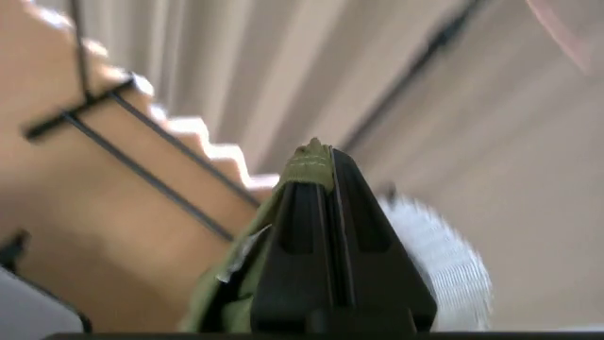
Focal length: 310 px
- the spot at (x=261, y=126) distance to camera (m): 1.008
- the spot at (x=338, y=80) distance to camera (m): 0.783
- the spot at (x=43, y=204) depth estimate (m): 0.785
